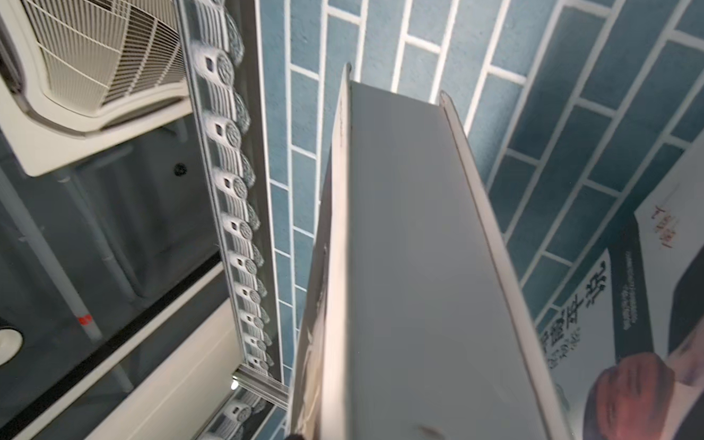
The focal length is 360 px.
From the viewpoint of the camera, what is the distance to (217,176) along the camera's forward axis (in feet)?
1.90

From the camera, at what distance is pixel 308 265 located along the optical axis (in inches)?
23.65

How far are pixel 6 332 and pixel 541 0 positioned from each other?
1.94 metres

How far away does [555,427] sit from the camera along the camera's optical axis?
0.227 feet

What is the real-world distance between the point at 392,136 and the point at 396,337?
8.6 centimetres

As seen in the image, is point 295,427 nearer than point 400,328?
No

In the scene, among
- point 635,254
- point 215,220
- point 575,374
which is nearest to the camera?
point 635,254

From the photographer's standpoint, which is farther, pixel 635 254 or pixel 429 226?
pixel 635 254

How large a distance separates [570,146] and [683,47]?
0.347 ft

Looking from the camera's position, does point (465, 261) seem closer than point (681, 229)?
Yes

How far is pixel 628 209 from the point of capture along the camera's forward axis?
318 millimetres

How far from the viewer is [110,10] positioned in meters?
1.44

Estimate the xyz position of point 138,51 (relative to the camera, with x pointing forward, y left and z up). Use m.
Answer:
(1.596, 0.792, 0.597)

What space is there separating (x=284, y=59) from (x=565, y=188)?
33.4 cm

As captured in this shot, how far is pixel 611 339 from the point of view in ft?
0.68

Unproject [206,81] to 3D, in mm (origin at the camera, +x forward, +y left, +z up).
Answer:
(495, 173, 157)

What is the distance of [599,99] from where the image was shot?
0.29 meters

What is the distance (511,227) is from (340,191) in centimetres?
32.8

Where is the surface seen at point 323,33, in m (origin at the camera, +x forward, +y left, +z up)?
(0.394, 0.025, 0.178)

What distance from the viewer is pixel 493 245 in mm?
108

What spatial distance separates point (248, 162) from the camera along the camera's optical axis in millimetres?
536

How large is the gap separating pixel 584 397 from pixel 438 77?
29.1cm

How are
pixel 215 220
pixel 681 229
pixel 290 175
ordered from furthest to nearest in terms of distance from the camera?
pixel 215 220, pixel 290 175, pixel 681 229
